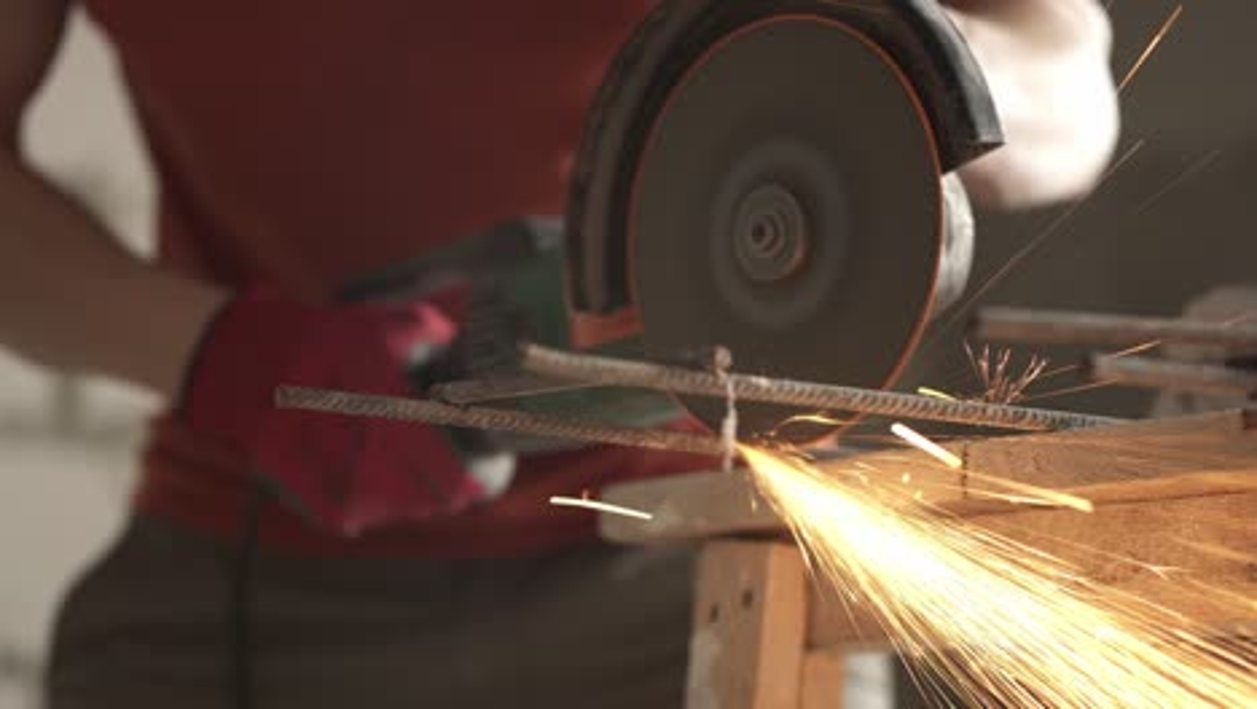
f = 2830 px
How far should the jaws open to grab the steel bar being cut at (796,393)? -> 8 mm
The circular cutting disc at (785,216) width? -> 175 mm
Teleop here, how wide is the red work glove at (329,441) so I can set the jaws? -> 117 mm
